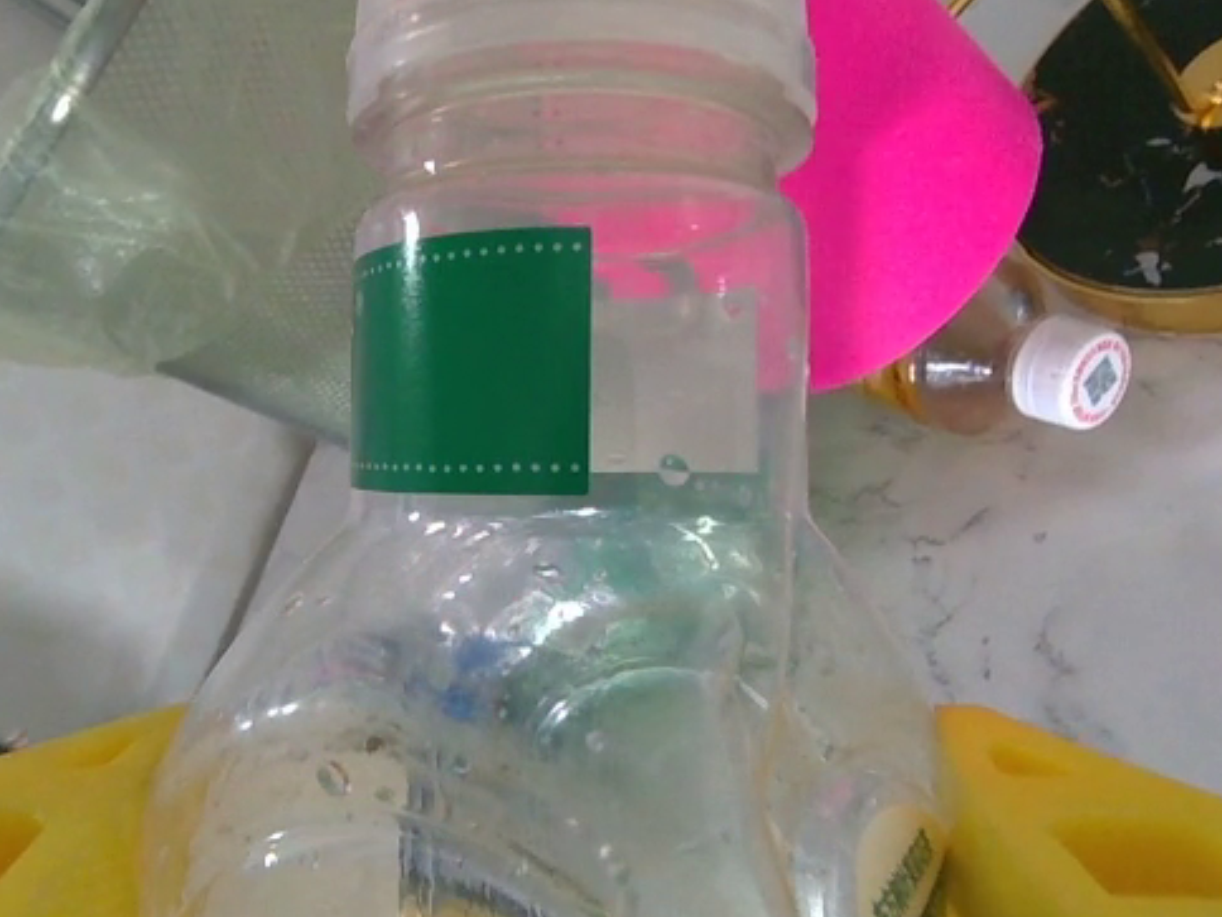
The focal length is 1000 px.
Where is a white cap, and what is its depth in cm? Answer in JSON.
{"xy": [1071, 367], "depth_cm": 27.1}
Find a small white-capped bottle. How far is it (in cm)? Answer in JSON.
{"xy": [1011, 359], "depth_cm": 28.5}
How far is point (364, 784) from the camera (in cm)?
6.3
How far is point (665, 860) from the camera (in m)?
0.062
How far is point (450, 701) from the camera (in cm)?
6.6
